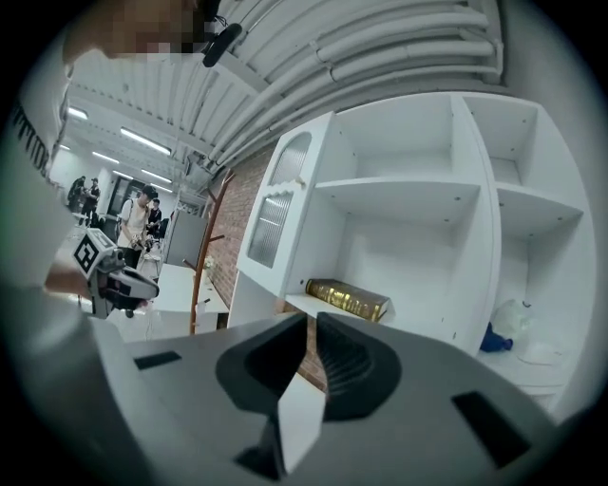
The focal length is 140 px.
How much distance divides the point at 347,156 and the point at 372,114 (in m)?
0.184

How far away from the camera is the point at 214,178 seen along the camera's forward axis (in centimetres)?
305.5

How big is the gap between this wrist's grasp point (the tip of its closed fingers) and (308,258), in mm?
312

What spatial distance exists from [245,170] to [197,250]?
1.503m

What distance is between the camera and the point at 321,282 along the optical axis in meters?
0.429

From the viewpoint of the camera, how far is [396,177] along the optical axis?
0.253 meters

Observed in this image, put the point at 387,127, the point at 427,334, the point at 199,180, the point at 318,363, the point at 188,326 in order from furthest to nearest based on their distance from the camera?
the point at 199,180
the point at 188,326
the point at 318,363
the point at 387,127
the point at 427,334

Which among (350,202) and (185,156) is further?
(185,156)

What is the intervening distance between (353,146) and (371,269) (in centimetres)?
51.2

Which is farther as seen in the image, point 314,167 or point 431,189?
point 314,167

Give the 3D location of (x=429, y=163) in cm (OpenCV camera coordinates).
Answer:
(45.7, -28.8, 39.5)

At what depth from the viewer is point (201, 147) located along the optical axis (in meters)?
2.157

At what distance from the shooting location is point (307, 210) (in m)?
0.387

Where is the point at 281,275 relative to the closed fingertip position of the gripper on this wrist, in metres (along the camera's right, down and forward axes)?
(-0.058, 0.037, 0.259)

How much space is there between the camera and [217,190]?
251.5 centimetres

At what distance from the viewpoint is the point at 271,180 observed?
54.4 centimetres

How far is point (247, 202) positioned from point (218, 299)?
100.6cm

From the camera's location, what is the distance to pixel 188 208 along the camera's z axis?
3.071m

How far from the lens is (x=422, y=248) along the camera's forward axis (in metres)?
0.375

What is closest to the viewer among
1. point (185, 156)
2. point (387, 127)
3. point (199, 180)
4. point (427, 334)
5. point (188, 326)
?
point (427, 334)

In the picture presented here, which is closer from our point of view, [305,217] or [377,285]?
[305,217]

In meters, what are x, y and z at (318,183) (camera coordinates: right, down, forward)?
(0.034, -0.162, 0.385)

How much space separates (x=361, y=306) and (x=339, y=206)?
32.0cm

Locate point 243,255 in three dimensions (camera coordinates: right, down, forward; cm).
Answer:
(-24.2, 5.6, 52.4)

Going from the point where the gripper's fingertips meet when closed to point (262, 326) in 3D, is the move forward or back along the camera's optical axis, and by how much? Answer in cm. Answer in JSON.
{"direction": "back", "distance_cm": 2.4}

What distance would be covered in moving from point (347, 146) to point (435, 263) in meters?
0.527

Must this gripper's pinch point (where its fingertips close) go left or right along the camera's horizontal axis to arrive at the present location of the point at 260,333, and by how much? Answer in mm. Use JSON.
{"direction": "left", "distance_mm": 19}
